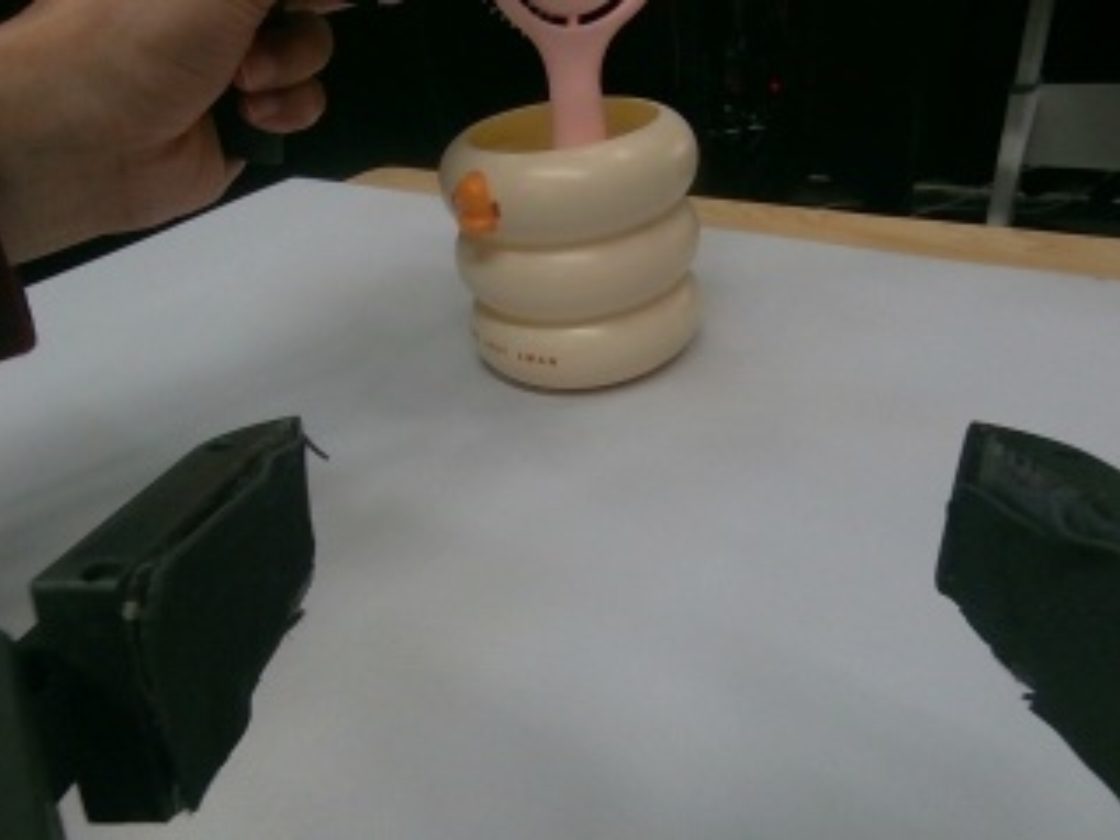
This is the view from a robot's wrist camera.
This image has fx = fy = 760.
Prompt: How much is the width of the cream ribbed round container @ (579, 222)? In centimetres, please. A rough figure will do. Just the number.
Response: 10

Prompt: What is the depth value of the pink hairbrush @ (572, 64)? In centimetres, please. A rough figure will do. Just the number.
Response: 28

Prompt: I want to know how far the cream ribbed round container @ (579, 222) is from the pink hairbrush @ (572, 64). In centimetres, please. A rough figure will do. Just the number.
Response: 6

